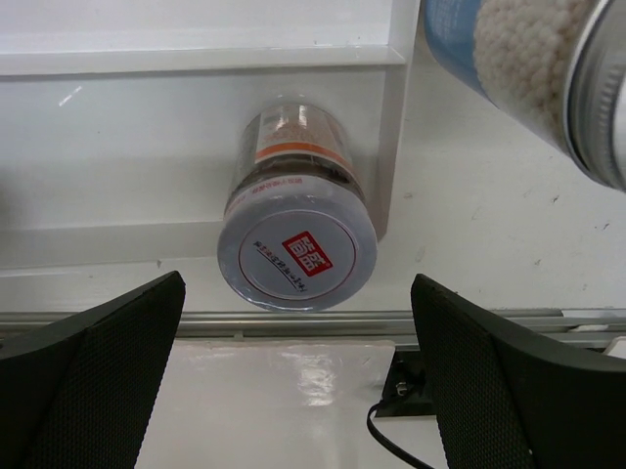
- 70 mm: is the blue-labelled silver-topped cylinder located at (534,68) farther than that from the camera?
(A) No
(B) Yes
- (B)
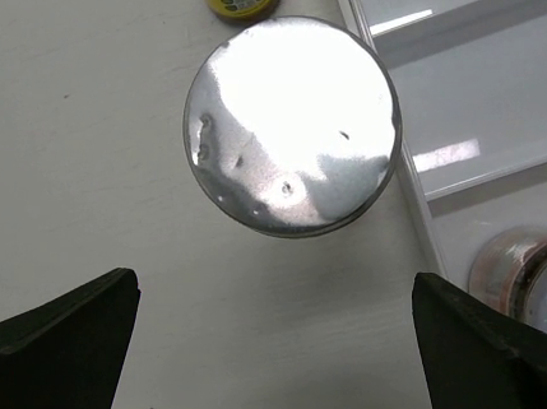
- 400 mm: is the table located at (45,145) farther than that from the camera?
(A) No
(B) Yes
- (A)
